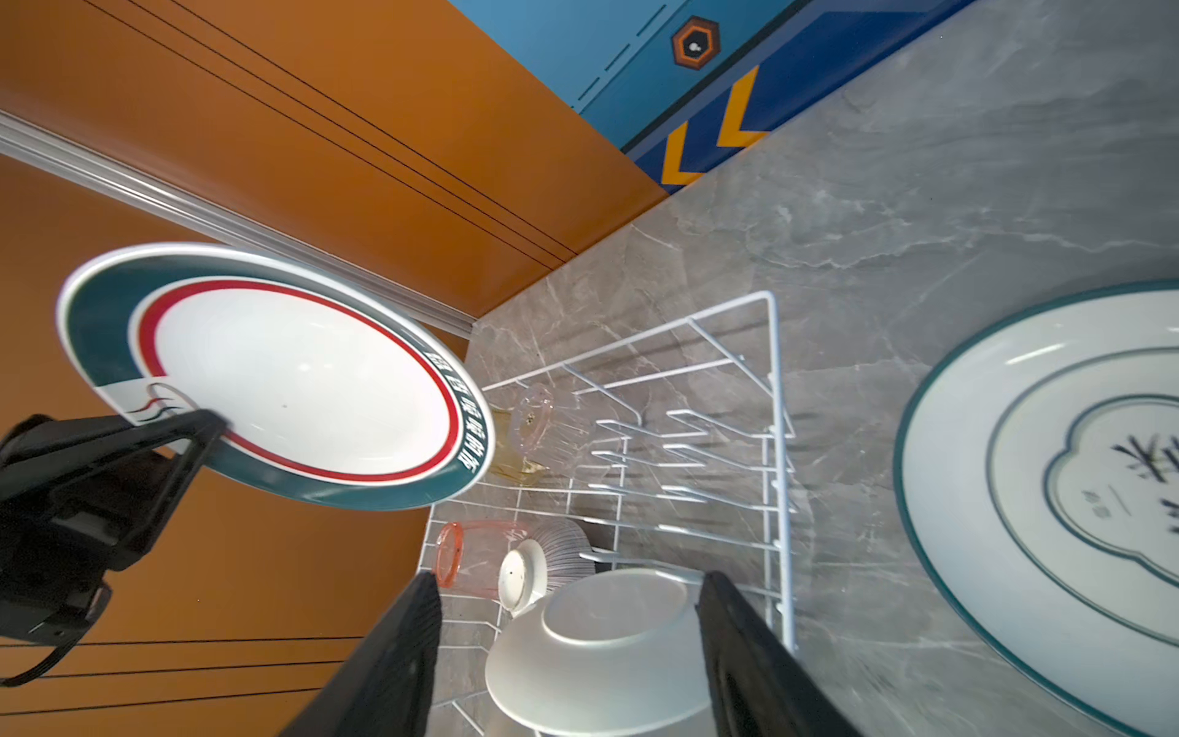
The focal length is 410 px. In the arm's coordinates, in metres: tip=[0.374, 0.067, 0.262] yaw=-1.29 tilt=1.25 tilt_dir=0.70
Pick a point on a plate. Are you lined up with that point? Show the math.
Plate: pixel (1038, 464)
Where the gripper would land, going straight down: (919, 622)
Offset right in the image ≈ 0.076 m
Offset up in the image ≈ 0.059 m
Image right, in the arm's axes = (cos(yaw), sin(yaw)) = (cos(-1.29), sin(-1.29)) = (0.277, -0.961)
Image up, in the arm's axes = (-sin(yaw), cos(yaw)) = (0.961, 0.277)
Move = offset right * image right + offset up * image up = 0.076 * (0.277, -0.961) + 0.059 * (0.961, 0.277) = (0.078, -0.057) m
Target = tip + move = (0.374, 0.067) + (0.078, -0.057) = (0.452, 0.010) m
Length of the move = sqrt(0.078^2 + (-0.057)^2) = 0.097 m
Lined up (within 0.02 m)? 0.097 >= 0.02, so no
